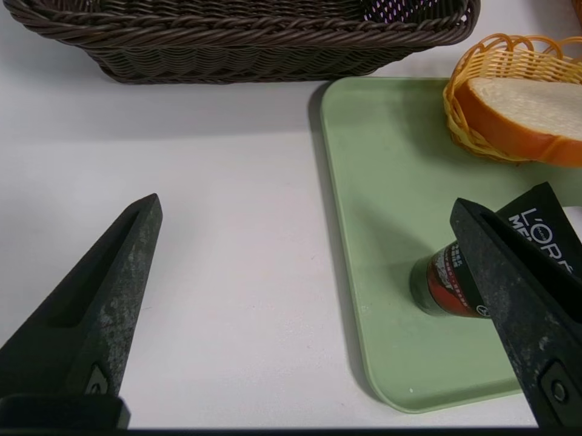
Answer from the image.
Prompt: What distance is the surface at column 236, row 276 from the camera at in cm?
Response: Approximately 28.2 centimeters.

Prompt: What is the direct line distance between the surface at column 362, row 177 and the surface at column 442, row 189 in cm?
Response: Approximately 7.3 centimeters.

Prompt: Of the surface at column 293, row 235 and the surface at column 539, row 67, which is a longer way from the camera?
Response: The surface at column 539, row 67.

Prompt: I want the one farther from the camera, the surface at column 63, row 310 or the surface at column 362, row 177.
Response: The surface at column 362, row 177.

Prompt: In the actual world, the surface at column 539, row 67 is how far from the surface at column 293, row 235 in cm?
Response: Approximately 26.8 centimeters.

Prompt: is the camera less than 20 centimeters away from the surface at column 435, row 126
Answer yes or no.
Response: No.

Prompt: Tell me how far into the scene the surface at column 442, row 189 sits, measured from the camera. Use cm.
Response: Approximately 34.1 centimeters.

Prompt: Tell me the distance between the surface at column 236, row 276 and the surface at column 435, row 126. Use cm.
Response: Approximately 22.5 centimeters.

